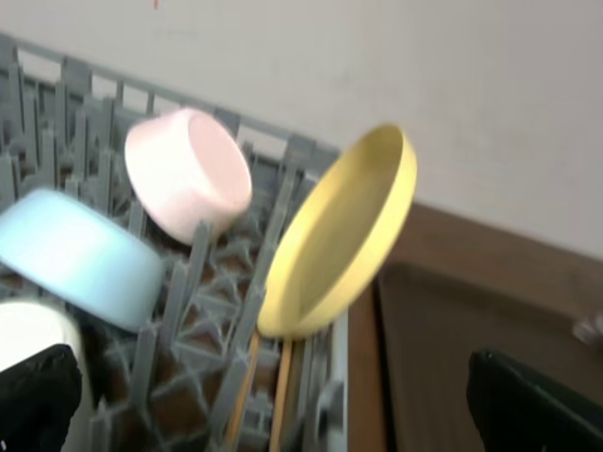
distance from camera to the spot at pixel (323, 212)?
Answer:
~39.2 cm
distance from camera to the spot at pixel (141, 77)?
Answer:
~58.2 cm
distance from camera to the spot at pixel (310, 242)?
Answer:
~37.8 cm
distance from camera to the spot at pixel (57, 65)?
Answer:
~50.4 cm
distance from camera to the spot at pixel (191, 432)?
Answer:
~26.4 cm
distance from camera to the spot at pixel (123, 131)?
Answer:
~46.1 cm
